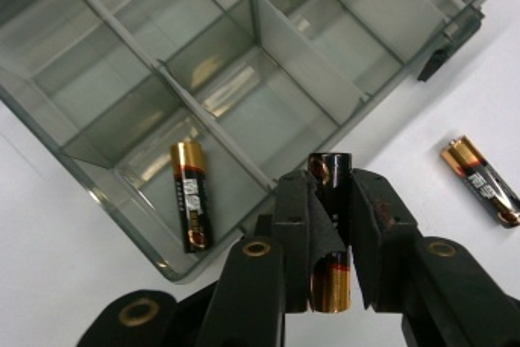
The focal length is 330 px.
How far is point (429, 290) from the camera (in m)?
0.062
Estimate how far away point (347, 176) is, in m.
0.114
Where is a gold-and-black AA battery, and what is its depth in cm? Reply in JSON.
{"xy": [501, 202], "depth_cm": 21.8}
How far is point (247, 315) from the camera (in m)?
0.054
